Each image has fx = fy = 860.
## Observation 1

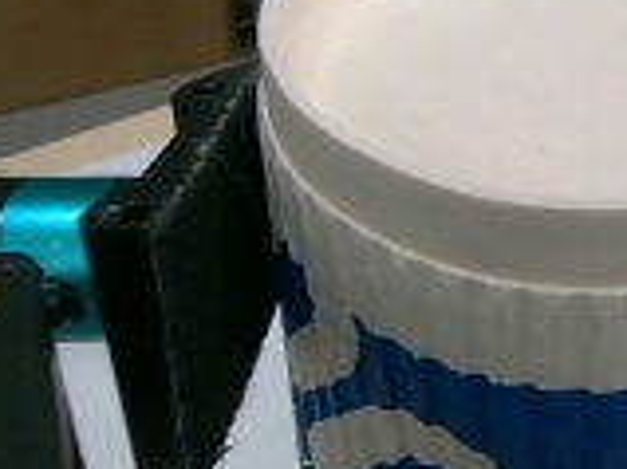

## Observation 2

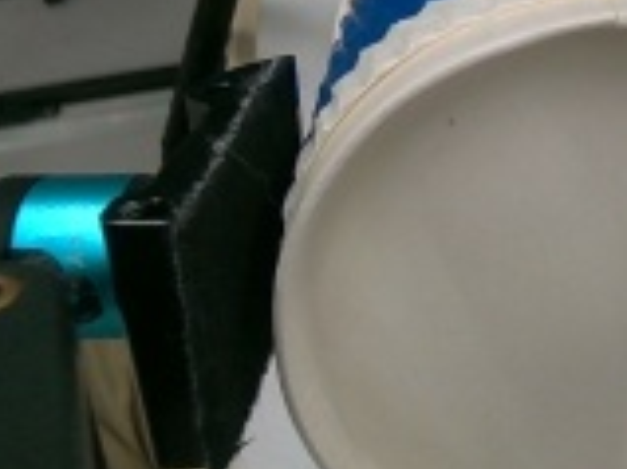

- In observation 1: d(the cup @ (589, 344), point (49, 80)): 220.8 cm.
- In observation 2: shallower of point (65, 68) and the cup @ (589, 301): The cup @ (589, 301).
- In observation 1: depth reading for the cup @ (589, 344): 6.5 cm.
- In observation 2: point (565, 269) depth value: 7.4 cm.
